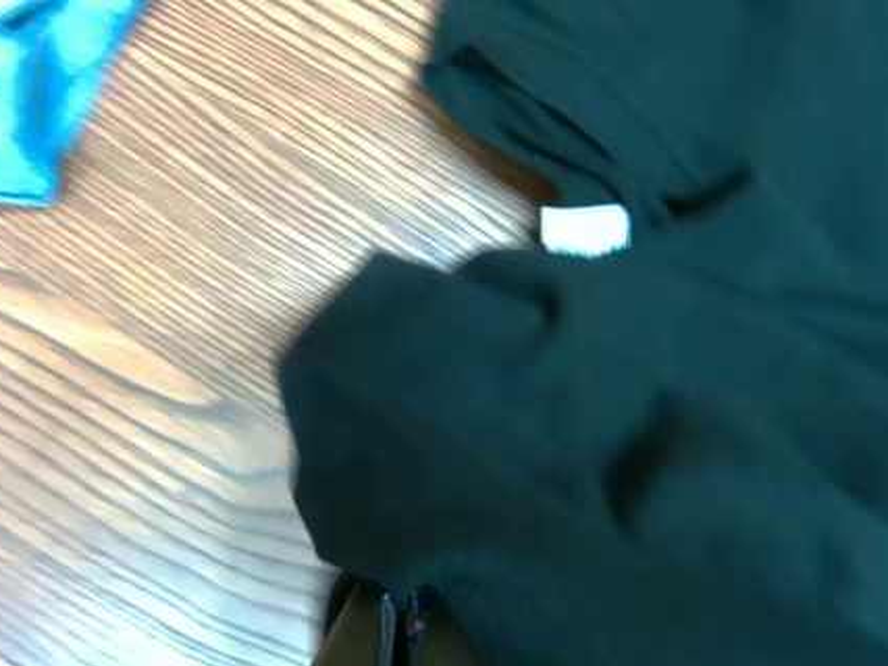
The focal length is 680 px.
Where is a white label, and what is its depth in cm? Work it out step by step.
Pixel: (583, 232)
Edge pixels: (541, 231), (629, 231)
Size in the image = 629 - 541 = 88 px
True size ≈ 3.2 cm
Depth = focal length · true size / size in the image = 680 · 3.2 / 88 = 24.7 cm
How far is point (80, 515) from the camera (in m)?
0.240
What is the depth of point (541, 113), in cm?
23.8
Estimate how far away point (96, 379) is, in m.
0.242
